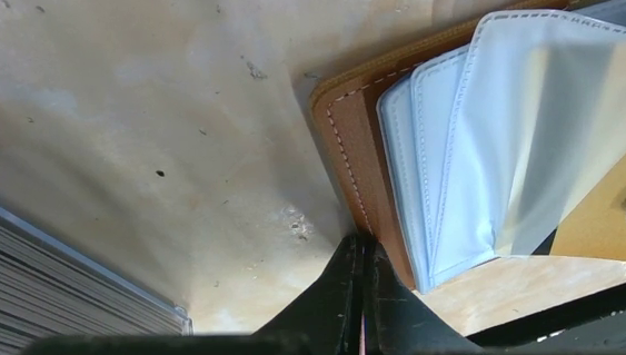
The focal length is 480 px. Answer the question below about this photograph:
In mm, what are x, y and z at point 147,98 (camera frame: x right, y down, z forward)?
(-32, -15, 96)

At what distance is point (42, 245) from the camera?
11.2cm

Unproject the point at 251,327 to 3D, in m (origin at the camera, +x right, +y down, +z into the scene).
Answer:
(-0.021, 0.053, 0.172)

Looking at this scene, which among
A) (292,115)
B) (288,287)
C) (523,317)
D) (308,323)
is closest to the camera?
(308,323)

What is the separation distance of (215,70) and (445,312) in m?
0.153

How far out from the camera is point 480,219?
0.136 m

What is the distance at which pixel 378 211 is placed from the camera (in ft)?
0.436

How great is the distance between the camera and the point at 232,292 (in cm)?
15.3

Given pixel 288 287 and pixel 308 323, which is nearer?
pixel 308 323

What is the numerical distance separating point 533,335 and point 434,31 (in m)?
0.220

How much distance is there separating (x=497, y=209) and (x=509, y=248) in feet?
0.074

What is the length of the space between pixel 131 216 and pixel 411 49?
76 millimetres

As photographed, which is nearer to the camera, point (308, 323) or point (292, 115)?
point (308, 323)

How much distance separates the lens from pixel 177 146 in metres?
0.106

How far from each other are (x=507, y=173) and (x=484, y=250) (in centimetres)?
3.5

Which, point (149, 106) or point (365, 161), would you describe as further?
point (365, 161)

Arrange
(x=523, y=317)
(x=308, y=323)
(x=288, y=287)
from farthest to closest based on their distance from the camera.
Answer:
(x=523, y=317)
(x=288, y=287)
(x=308, y=323)

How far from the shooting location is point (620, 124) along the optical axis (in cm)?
10.8

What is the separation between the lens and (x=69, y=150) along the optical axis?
0.333 ft

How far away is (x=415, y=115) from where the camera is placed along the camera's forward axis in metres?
0.106

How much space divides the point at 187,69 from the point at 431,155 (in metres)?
0.059

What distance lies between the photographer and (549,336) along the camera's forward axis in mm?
259

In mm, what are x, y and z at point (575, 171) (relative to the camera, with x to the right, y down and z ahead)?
(69, -2, 120)
